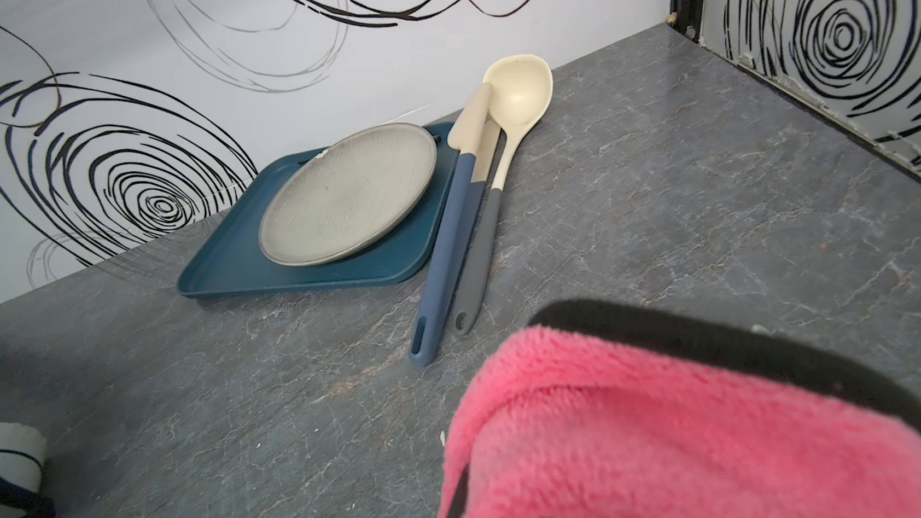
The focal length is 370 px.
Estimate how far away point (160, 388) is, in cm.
32.8
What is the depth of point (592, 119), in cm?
38.0
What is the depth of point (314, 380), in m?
0.284
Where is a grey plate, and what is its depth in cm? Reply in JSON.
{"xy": [357, 188], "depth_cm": 40.7}
